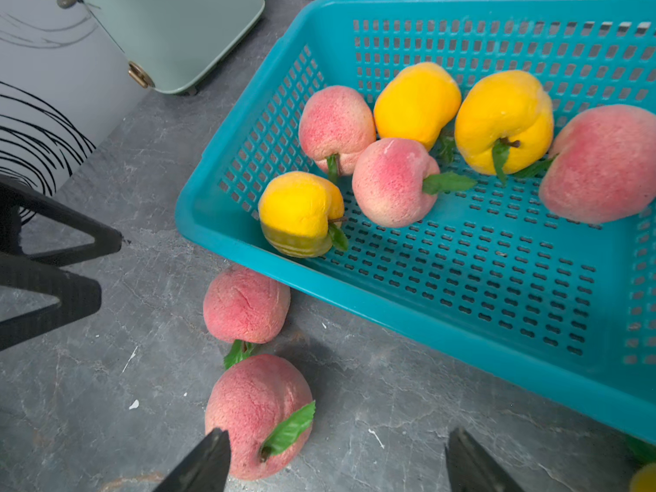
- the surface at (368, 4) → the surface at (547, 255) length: 26.4 centimetres
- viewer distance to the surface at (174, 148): 43.9 centimetres
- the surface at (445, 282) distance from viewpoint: 24.8 centimetres
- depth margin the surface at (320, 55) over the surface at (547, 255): 8.0 centimetres
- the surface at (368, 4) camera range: 27.3 centimetres
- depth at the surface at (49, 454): 29.5 centimetres
